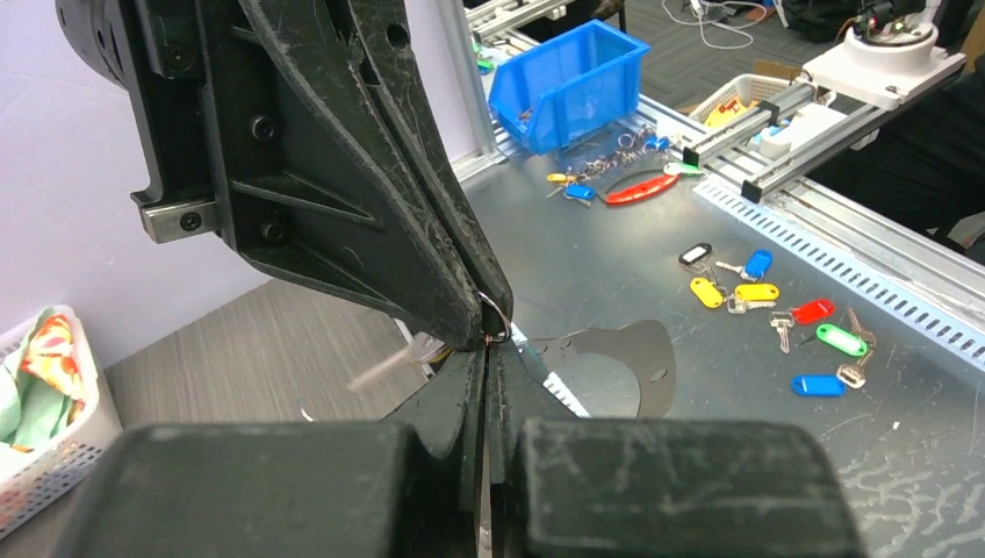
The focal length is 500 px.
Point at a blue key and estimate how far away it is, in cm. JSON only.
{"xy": [822, 384], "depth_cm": 50.9}
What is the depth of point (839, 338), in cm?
53.5
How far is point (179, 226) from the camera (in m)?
0.141
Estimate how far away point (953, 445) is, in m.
0.453
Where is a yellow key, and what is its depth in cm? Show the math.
Pixel: (757, 291)
Edge pixels: (734, 292), (778, 292)
Size in the image = 778 - 734 = 44 px
Real size ≈ 5.0 cm
Depth = focal length × real size / size in the image = 500 × 5.0 / 44 = 56.8 cm
